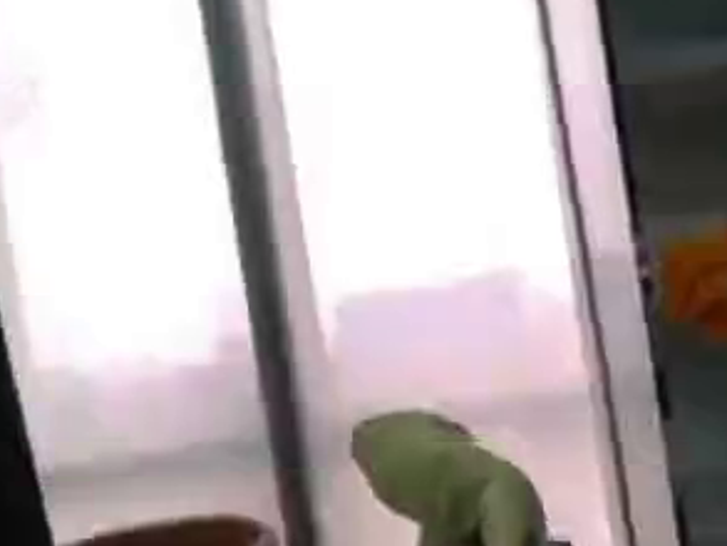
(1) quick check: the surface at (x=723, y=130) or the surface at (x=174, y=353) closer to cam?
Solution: the surface at (x=723, y=130)
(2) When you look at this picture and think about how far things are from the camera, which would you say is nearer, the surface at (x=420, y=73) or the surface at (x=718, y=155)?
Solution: the surface at (x=718, y=155)
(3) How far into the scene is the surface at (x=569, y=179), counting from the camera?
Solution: ~1.59 meters
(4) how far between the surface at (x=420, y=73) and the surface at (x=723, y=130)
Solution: ~0.65 meters
